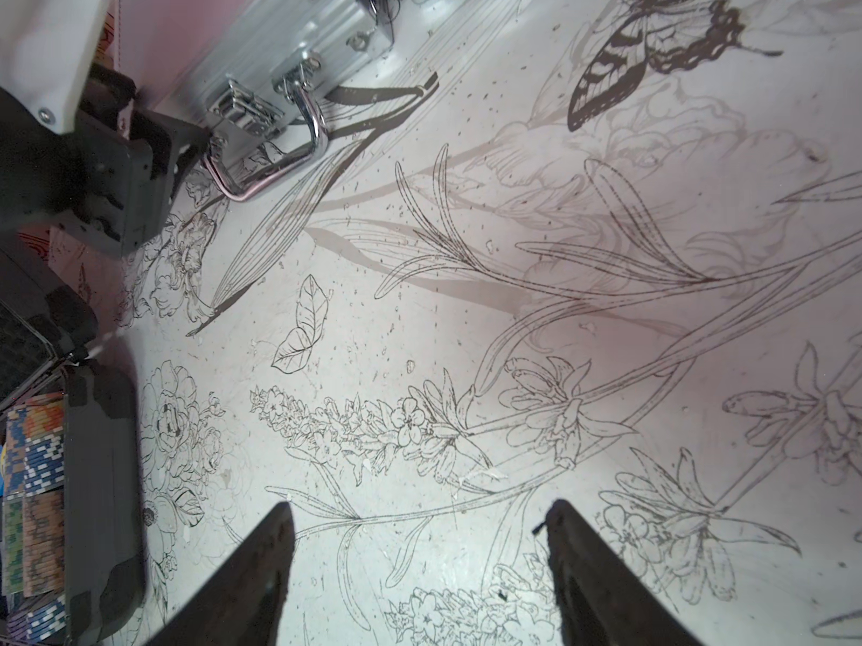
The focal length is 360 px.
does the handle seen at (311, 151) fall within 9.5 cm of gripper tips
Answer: No
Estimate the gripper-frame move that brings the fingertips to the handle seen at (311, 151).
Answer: 7.3 cm to the left / 7.2 cm up / 19.5 cm forward
